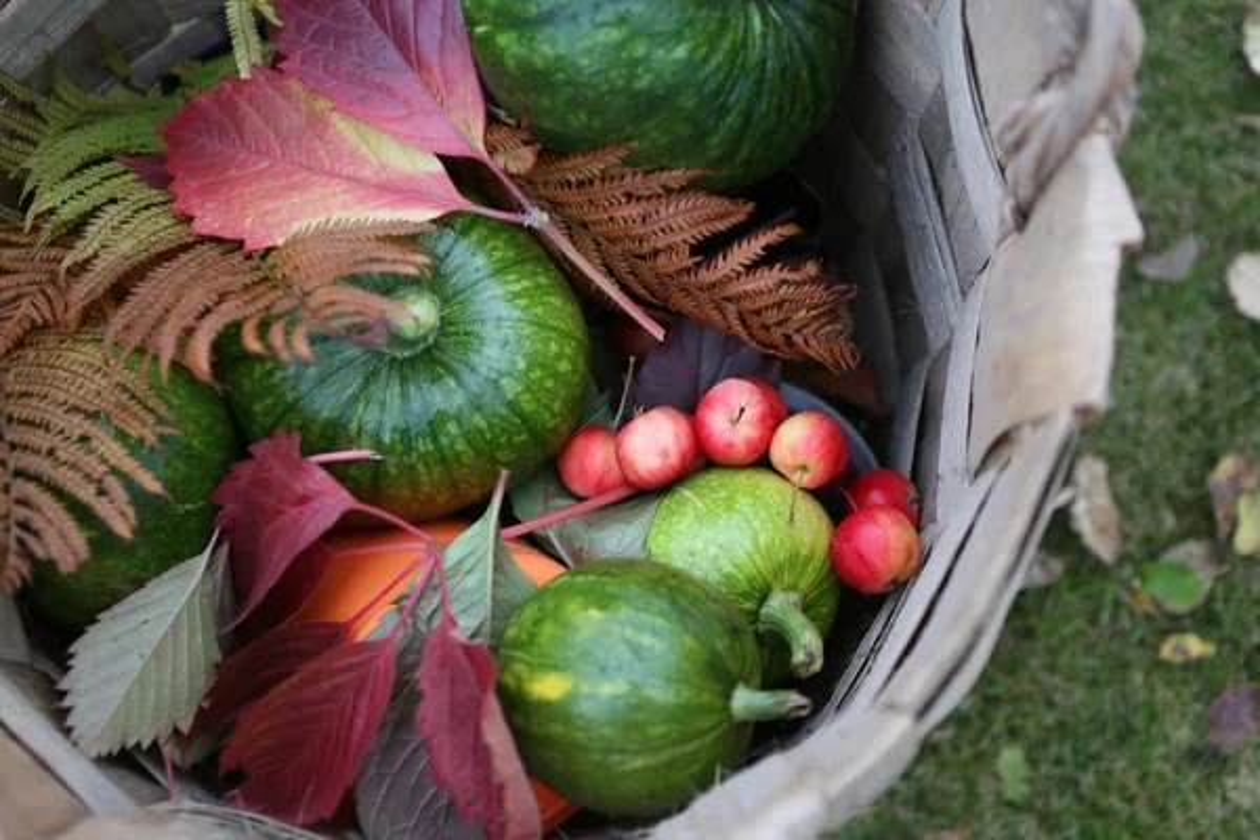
is the green pumpkin at (435, 374) further away than 30 inches from cam
no
Estimate depth: the point at (19, 51). Report lengths in inches. Answer in a sentence.
It's about 25.6 inches away.
Say the depth of the dried brown fern leaf at (668, 248). Report lengths in inches. Tell me briefly.
Estimated at 25.9 inches.
